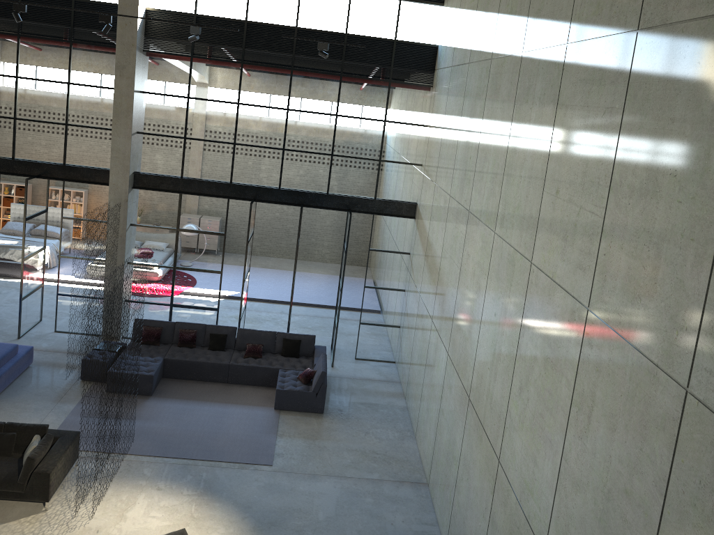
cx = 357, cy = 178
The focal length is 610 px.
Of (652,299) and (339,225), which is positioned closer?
(652,299)

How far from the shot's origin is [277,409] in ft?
38.2

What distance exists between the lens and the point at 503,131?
8.00 meters

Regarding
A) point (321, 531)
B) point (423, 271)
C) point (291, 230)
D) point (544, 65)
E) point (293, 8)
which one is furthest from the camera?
point (291, 230)

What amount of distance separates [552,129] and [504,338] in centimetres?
249

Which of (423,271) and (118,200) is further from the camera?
(118,200)

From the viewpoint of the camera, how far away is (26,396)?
11066 mm

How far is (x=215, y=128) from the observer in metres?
13.4

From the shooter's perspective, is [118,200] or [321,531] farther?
[118,200]

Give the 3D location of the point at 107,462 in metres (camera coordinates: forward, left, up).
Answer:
(9.51, 3.89, -4.42)

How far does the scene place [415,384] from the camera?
11745 mm

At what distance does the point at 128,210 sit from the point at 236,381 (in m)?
4.35

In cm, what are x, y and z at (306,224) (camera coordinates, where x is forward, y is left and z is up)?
(2185, 181, -166)

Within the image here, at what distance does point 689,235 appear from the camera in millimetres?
3850

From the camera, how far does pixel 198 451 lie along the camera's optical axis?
1004cm

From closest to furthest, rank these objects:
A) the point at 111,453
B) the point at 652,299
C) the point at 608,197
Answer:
1. the point at 652,299
2. the point at 608,197
3. the point at 111,453

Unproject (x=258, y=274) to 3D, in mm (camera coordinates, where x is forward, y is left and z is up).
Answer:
(19528, 3149, -3064)

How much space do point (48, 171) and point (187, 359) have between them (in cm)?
514

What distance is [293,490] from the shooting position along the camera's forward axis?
9.39 meters

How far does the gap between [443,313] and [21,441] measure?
21.6ft

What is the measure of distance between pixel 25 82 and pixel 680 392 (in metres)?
13.4

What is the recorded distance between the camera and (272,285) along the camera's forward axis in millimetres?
18540

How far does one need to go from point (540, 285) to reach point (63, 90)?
11.1m
